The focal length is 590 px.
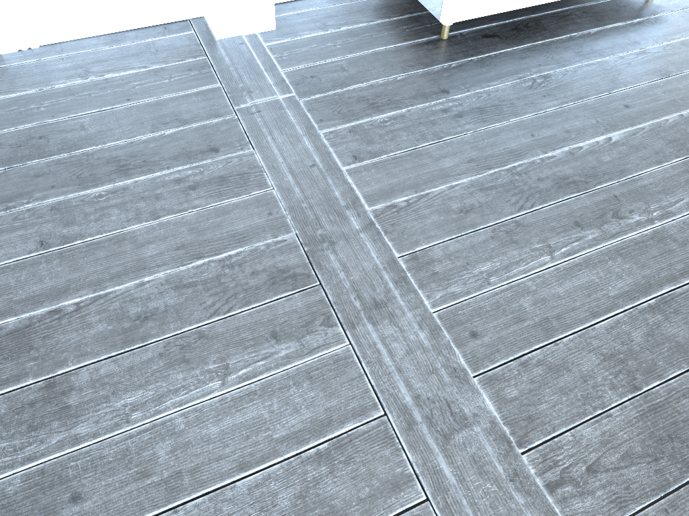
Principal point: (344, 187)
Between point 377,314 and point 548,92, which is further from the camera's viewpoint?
point 548,92

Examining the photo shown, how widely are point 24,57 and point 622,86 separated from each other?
6.73ft

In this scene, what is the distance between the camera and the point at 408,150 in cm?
177

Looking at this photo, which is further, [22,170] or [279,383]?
[22,170]

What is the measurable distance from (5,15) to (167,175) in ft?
2.85

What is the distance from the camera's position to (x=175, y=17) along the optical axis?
7.22 ft

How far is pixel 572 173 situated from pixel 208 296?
1084 millimetres

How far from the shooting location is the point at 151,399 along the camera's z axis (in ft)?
3.97

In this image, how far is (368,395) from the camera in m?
1.24

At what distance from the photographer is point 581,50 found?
7.19ft

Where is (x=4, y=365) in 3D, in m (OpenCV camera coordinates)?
(-0.72, 0.38, 1.25)

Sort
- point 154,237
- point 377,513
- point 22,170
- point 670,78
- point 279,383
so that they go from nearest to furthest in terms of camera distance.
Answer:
1. point 377,513
2. point 279,383
3. point 154,237
4. point 22,170
5. point 670,78

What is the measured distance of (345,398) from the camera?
123cm

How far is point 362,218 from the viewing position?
157 centimetres

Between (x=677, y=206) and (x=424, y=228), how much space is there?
2.39 feet

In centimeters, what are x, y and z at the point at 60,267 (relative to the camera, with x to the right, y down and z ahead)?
(-68, 19, 143)

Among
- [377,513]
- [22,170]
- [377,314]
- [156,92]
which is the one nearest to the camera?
[377,513]

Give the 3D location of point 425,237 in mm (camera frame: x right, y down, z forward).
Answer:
(210, 130, 1537)

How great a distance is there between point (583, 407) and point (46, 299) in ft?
3.95

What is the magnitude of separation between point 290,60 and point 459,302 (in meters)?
1.08

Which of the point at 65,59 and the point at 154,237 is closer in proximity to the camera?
the point at 154,237

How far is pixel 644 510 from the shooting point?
3.61 feet

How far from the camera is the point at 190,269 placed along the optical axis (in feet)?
4.71
